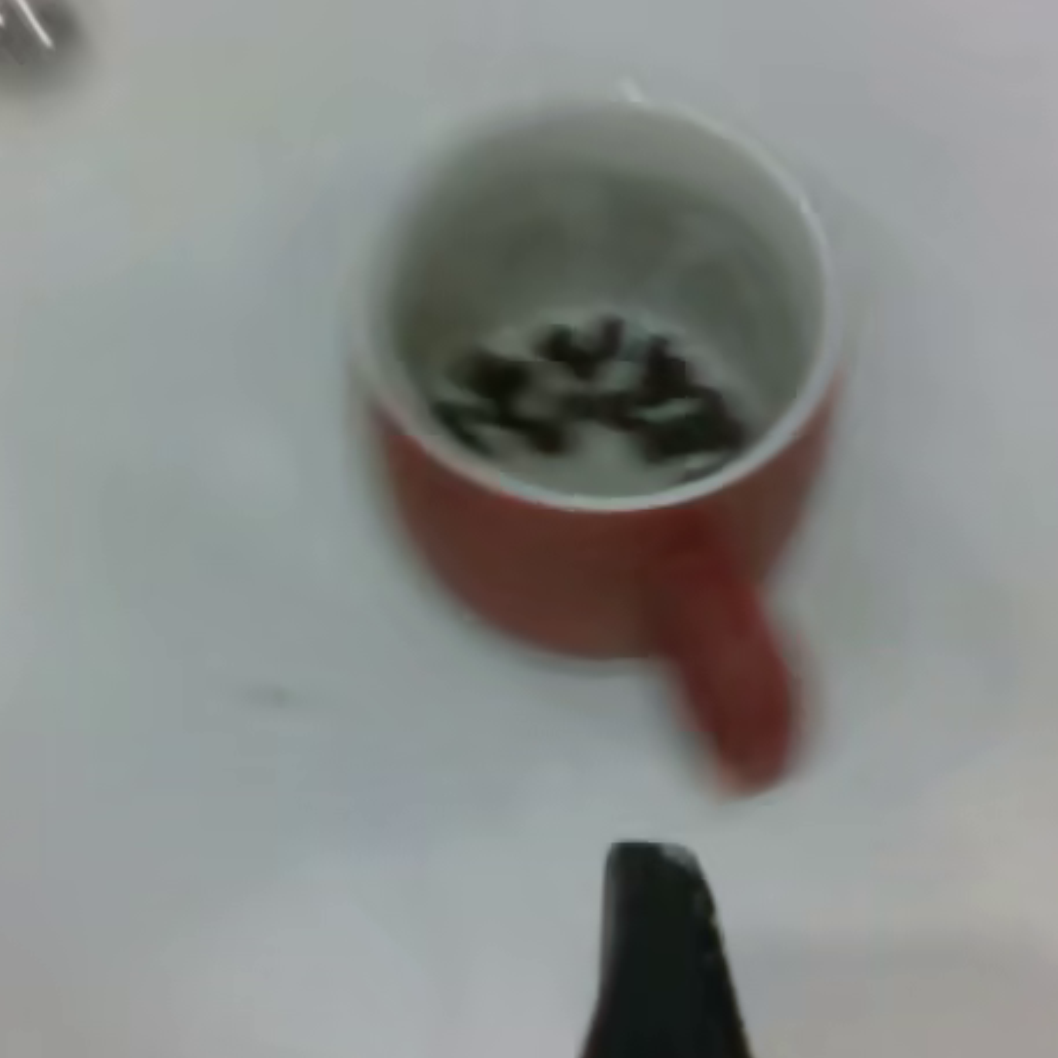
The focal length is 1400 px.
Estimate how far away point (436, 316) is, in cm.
28.5
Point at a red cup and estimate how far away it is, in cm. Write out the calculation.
Pixel: (623, 209)
Endpoints: (566, 654), (626, 104)
Apparent size = √((626 - 566)² + (654 - 104)²) = 553 px
True size ≈ 10.5 cm
Distance from the camera = focal length × true size / apparent size = 1400 × 10.5 / 553 = 26.6 cm
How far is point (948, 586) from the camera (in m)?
0.292
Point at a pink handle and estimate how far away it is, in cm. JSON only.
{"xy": [711, 628], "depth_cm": 23.0}
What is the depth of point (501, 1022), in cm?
28.4
